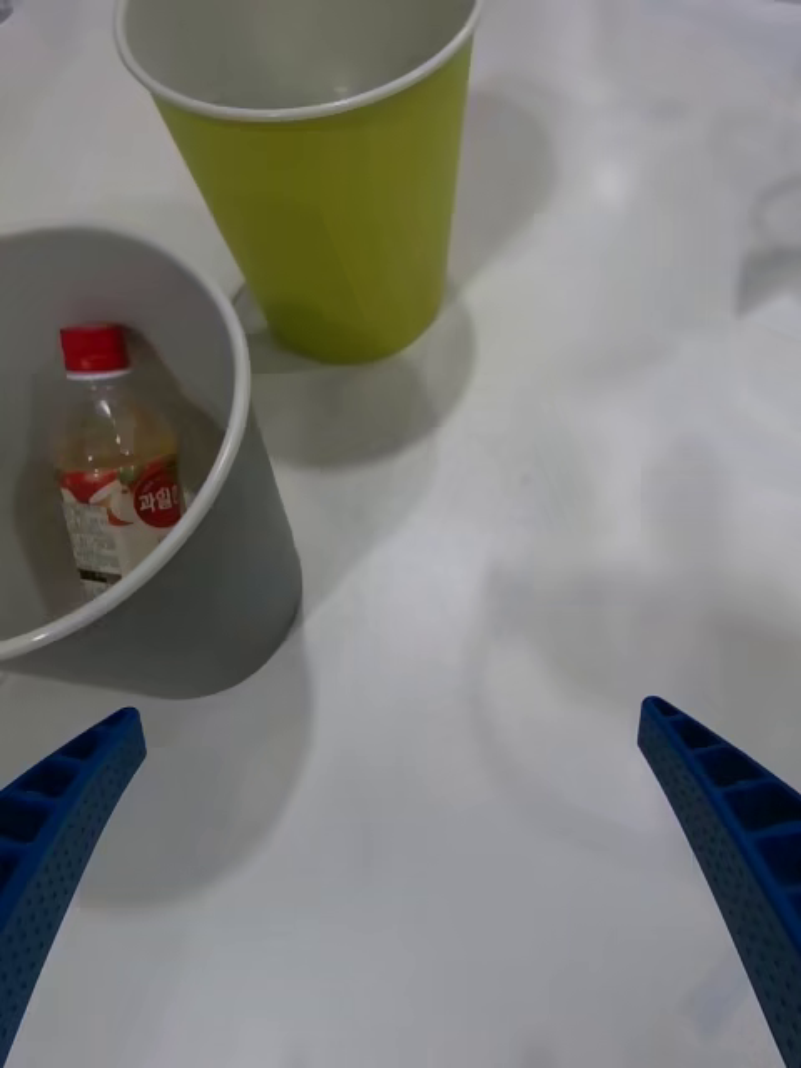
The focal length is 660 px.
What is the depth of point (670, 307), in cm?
53.5
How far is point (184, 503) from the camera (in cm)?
38.2
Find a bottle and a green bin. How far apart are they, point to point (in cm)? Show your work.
Bottle: at (109, 461), depth ≈ 34.1 cm
Green bin: at (344, 216), depth ≈ 38.9 cm
Gap in the image plane ≈ 19.3 cm
Depth gap = 38.9 - 34.1 = 4.8 cm
Straight-line distance = sqrt(gap in the image plane^2 + depth gap^2) = sqrt(19.3^2 + 4.8^2) = 19.9 cm
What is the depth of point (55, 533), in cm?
39.2
